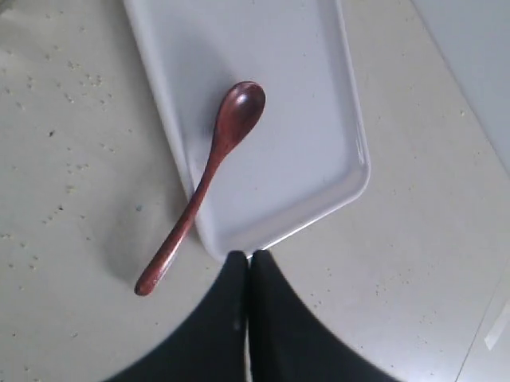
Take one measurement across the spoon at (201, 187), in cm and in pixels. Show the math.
True span ~ 17.9 cm
Opposite edges: (148, 293), (254, 83)
Span in pixels = sqrt((254 - 148)**2 + (293 - 83)**2) = 235 px
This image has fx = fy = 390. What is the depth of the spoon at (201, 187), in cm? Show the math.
Depth = focal length * true span / span in pixels = 390 * 17.9 / 235 = 29.7 cm
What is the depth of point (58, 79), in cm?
25.2
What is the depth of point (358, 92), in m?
0.40
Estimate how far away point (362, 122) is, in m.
0.39
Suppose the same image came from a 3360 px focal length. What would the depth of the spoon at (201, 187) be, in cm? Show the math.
Depth = focal length * true span / span in pixels = 3360 * 17.9 / 235 = 255.9 cm
